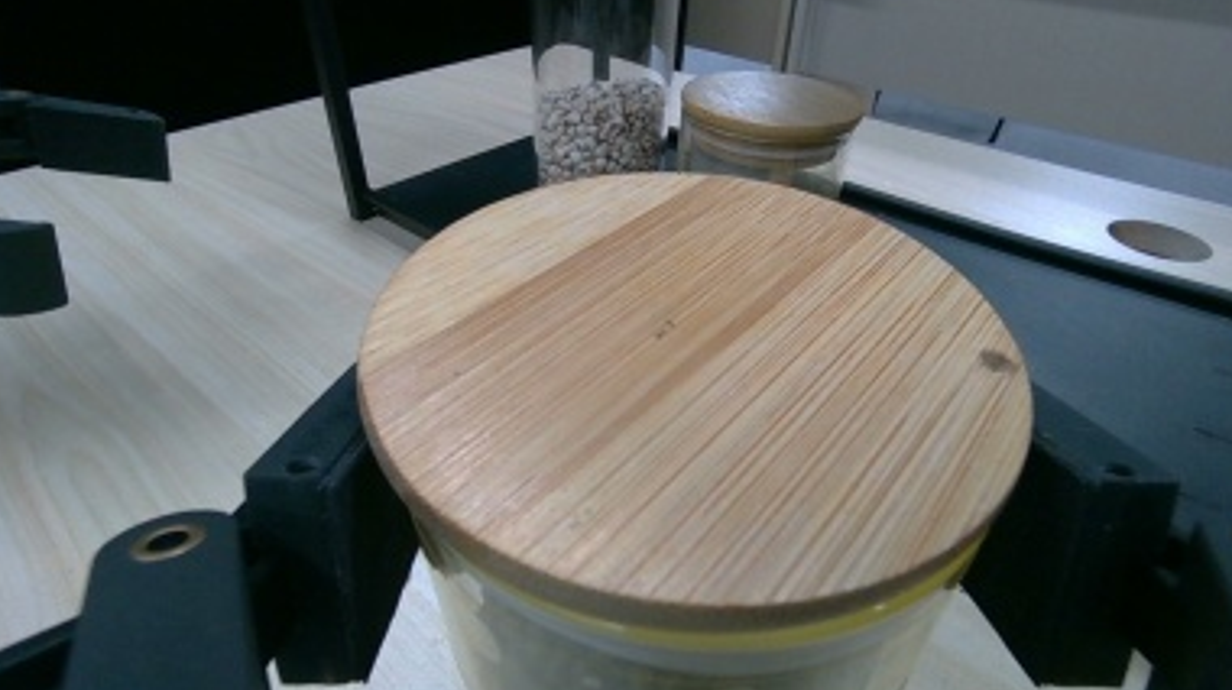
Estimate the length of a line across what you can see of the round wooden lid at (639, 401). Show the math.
True span ~ 6.8 cm
Edges: (364, 401), (1029, 401)
Span in pixels = 1029 - 364 = 665 px
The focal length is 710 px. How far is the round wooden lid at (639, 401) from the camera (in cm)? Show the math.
Depth = focal length * true span / span in pixels = 710 * 6.8 / 665 = 7.3 cm
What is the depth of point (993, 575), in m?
0.083
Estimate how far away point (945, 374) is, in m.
0.076
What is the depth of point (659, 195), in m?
0.113
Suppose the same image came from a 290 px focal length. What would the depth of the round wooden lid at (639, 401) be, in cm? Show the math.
Depth = focal length * true span / span in pixels = 290 * 6.8 / 665 = 3.0 cm
